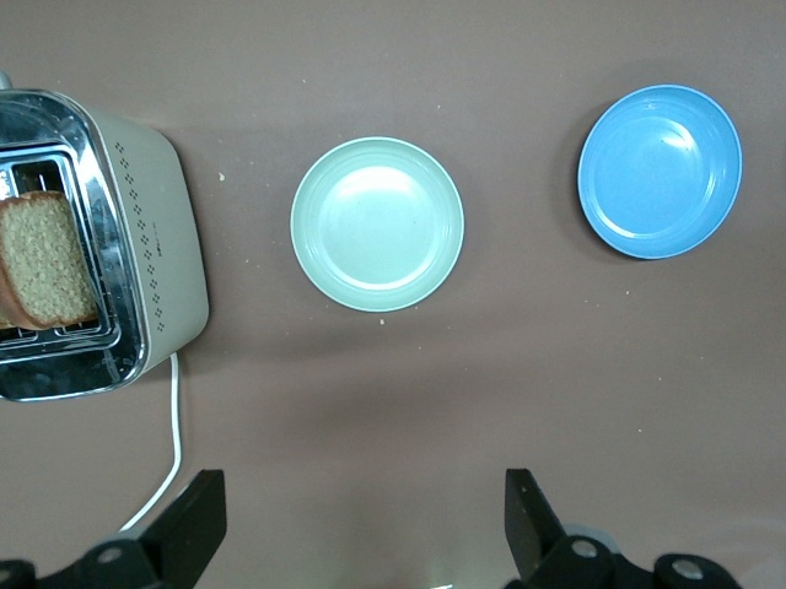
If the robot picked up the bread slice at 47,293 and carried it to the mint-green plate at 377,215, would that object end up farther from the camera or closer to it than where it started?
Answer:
farther
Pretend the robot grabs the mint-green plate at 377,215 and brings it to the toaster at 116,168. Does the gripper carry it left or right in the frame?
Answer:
left
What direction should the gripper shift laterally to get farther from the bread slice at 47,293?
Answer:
right
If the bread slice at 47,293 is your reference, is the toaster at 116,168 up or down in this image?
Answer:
up
